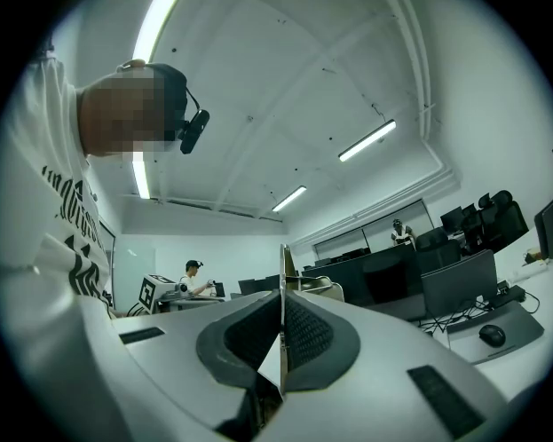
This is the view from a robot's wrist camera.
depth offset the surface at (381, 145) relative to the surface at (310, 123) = 1.6 feet
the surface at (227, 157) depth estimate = 8.4 feet
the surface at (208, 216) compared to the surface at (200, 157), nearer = the surface at (200, 157)
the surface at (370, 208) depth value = 9.2 feet
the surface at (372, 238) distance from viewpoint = 10.7 feet
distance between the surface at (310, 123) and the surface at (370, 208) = 7.6 feet
